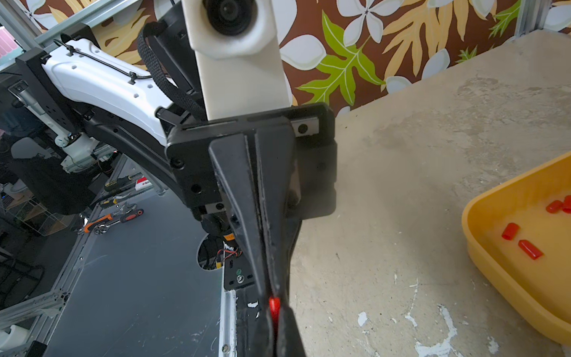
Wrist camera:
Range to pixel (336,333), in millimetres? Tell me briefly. Pixel (336,333) sits 354 mm from the camera.
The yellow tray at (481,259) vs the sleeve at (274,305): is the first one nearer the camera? no
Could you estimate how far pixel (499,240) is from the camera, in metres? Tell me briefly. Pixel (499,240) appears at a camera distance of 0.36 m.
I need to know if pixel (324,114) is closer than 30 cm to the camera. yes
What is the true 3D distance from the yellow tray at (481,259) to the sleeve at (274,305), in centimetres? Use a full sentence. Measured in 3D, the distance from the yellow tray at (481,259) to the sleeve at (274,305) is 32 cm.
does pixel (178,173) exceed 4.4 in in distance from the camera yes
